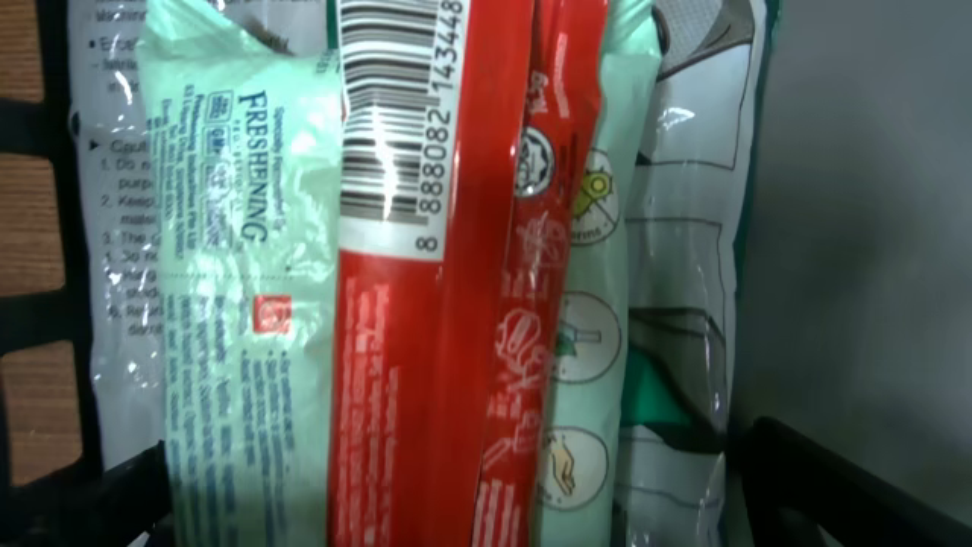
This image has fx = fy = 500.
**the 3d offset from hand to the red plastic pouch located at 436,69 in hand frame
[A] left 0.005 meters, up 0.069 meters, back 0.012 meters
[B] left 0.005 meters, down 0.069 meters, back 0.012 meters**
[A] left 0.005 meters, up 0.069 meters, back 0.012 meters

